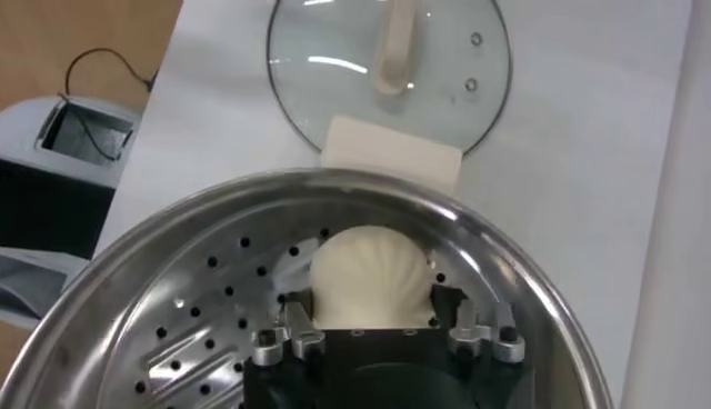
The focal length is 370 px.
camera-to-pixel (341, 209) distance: 9.7 inches
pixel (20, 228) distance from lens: 28.0 inches
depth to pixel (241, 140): 15.7 inches
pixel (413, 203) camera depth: 8.4 inches
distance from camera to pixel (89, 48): 44.5 inches
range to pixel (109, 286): 8.1 inches
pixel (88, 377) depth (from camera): 8.4 inches
